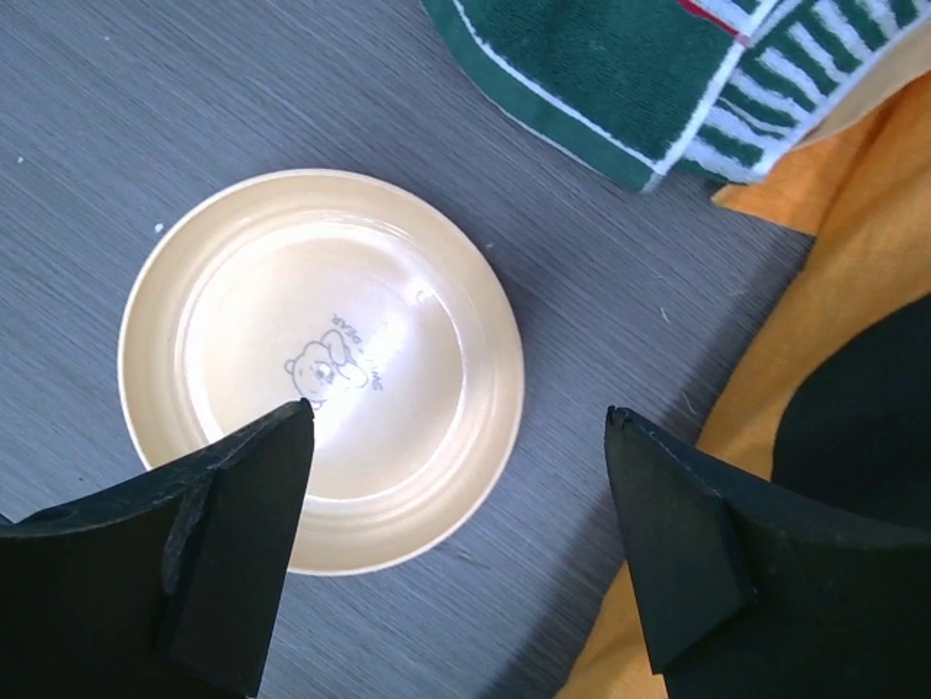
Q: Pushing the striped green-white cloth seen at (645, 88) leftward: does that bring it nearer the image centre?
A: Yes
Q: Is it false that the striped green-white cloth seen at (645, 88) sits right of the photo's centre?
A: No
